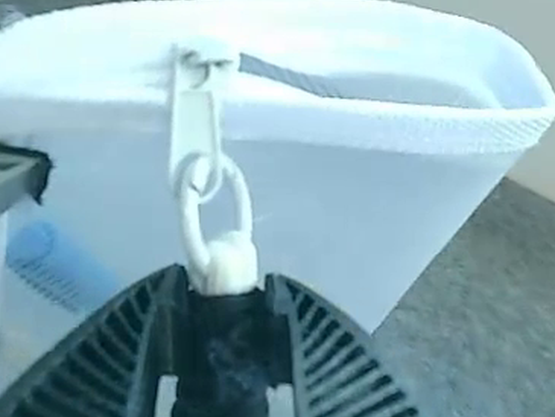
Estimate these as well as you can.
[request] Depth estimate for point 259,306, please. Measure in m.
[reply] The depth is 0.121 m.
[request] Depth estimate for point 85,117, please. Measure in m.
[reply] The depth is 0.122 m.
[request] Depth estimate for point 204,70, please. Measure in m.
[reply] The depth is 0.123 m.
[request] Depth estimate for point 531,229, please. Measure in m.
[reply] The depth is 0.472 m.
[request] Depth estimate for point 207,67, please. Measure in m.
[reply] The depth is 0.123 m.
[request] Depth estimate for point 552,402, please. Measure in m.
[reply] The depth is 0.362 m.
